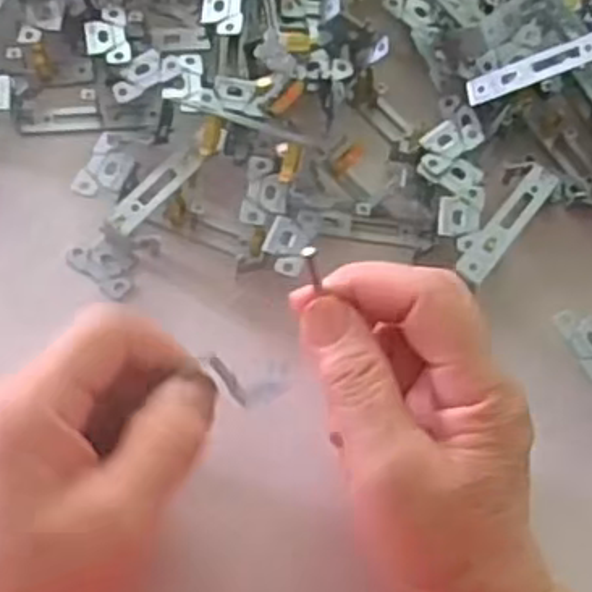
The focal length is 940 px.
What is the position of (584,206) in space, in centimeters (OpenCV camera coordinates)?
(13.6, -4.2, 44.3)

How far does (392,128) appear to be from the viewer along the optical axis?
0.464 meters

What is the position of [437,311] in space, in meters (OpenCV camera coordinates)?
(0.048, 0.005, 0.318)

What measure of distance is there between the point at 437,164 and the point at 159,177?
125 mm

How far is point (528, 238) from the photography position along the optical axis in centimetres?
44.0

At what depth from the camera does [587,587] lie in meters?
0.369

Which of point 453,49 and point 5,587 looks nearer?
point 5,587

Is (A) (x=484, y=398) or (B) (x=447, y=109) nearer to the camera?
(A) (x=484, y=398)

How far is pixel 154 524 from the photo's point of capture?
317 millimetres

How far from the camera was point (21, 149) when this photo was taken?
17.74 inches

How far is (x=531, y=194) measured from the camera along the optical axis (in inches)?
16.67

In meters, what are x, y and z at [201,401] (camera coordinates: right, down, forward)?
(-0.034, 0.038, 0.338)

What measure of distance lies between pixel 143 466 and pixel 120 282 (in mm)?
130

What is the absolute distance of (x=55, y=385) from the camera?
30.8cm

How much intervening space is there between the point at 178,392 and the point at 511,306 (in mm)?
169

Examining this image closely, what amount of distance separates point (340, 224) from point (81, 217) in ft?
0.388

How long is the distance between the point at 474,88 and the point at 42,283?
215 millimetres

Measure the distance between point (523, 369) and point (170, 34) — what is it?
0.234 m

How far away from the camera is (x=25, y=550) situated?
0.300 metres

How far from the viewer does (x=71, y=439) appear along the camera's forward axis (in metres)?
0.307
